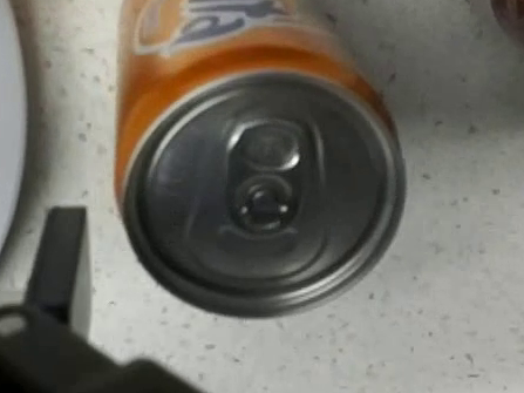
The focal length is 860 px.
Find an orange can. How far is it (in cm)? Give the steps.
Position in the image: (258, 153)
Edge pixels: (117, 126), (393, 126)
Apparent size = 393 − 117 = 276 px
Real size ≈ 5.2 cm
Distance from the camera = focal length × real size ÷ apparent size = 860 × 5.2 ÷ 276 = 16.2 cm
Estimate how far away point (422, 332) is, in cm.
30.8
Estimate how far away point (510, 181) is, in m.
0.282
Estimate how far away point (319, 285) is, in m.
0.171
